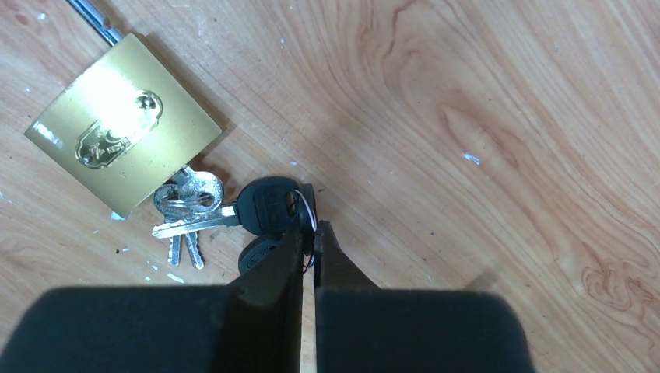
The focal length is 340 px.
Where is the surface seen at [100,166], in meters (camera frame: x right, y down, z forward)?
(-0.085, -0.007, 0.125)

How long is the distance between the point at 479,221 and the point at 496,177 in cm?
2.3

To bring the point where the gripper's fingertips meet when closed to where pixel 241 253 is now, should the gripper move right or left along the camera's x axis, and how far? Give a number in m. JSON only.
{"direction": "left", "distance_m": 0.033}

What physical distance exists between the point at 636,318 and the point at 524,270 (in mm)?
87

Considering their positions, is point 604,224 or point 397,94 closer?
point 397,94

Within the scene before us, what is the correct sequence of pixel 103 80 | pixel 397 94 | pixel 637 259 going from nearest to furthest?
1. pixel 103 80
2. pixel 397 94
3. pixel 637 259

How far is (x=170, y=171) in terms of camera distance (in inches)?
5.02

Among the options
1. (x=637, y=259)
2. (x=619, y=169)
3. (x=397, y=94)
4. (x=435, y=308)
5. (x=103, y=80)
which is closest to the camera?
(x=435, y=308)

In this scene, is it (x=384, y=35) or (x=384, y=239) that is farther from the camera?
(x=384, y=239)

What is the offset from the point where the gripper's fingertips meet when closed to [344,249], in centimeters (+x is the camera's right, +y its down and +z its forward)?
(1.4, 1.2, 1.5)

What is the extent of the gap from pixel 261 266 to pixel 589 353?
9.03 inches

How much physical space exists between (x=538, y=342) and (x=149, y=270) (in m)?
0.222

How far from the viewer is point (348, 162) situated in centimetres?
14.8

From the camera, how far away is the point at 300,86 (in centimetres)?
13.5

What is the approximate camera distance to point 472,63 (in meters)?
0.136

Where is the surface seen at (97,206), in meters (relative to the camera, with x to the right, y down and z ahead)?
(-0.102, 0.010, 0.147)

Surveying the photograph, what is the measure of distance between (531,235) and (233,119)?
0.512 ft

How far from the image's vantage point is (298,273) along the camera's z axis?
0.087 m

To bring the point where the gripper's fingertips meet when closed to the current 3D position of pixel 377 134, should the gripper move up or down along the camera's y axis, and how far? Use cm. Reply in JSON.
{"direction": "up", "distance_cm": 4.1}

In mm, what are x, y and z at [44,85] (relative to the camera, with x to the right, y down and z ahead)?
(-108, -38, 128)

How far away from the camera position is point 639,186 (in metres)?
0.163

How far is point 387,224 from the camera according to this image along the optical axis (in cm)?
16.1

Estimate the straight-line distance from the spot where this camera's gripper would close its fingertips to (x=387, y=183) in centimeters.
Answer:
3.9

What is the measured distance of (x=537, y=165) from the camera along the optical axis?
0.155 m

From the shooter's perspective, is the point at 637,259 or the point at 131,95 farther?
the point at 637,259

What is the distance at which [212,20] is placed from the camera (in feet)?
0.405
